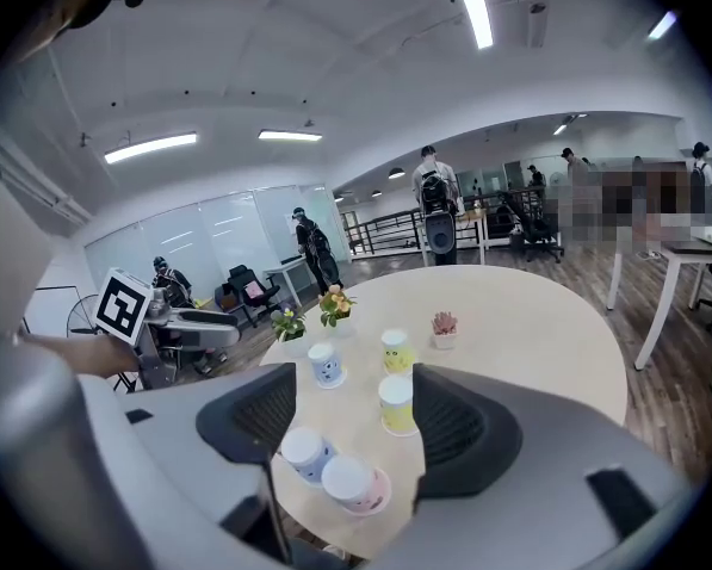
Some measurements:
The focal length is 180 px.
> From the camera's point of view, how much farther is pixel (230, 295) than pixel (389, 409) (feet)? Round it.
8 feet
> Depth estimate for pixel (465, 172), please. (Unit: feet) Round it.
11 feet
> Which is nearer to us in this shot, pixel (450, 160) or pixel (202, 211)?
pixel (202, 211)
> From pixel (230, 295), how far is pixel (450, 160) (feet)? Round it.
18 feet
> Checking: how far is pixel (267, 303) from my camera right now (feet)? Round it.
10 feet
> What's the camera's distance to pixel (261, 187) (feet)? Round it.
10 feet
